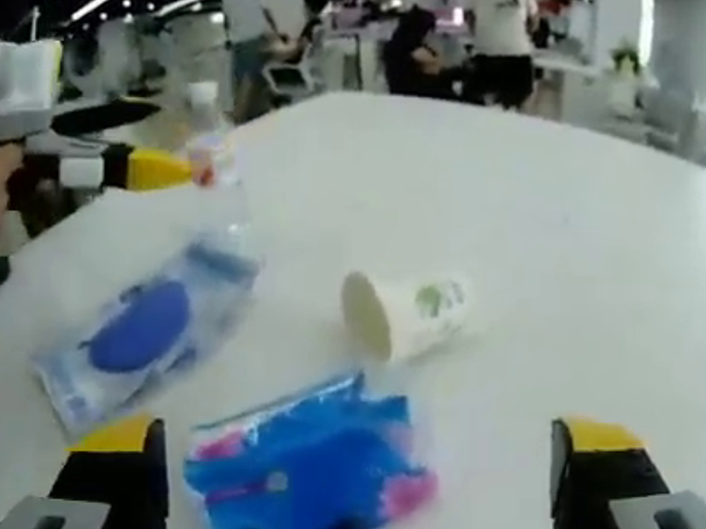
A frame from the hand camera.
Measured from the camera, the paper cup at pixel [404, 314] is 22.5cm away.
Between pixel [52, 269] and the soft blue wrapped pack at pixel [303, 480], the more distant from the lens is pixel [52, 269].
Pixel [535, 266] lies at roughly 34.8cm from the camera.
The estimated distance from the soft blue wrapped pack at pixel [303, 480] to the paper cup at pixel [404, 314] is 11.4cm.
